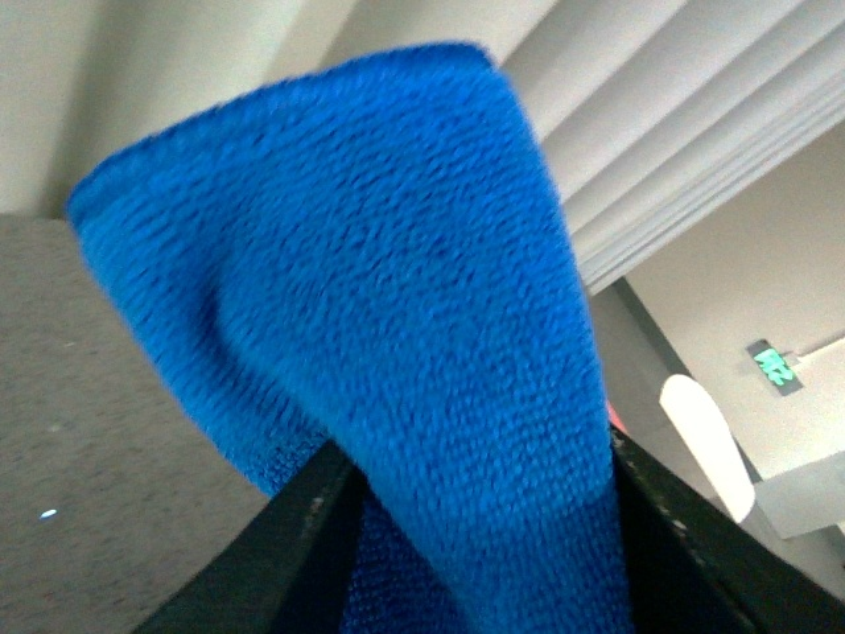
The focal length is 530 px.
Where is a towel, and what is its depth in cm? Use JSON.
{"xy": [333, 256], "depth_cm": 7.7}
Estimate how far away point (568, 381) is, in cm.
7.8
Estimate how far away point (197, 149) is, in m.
0.07
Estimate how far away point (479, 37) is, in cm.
43.3
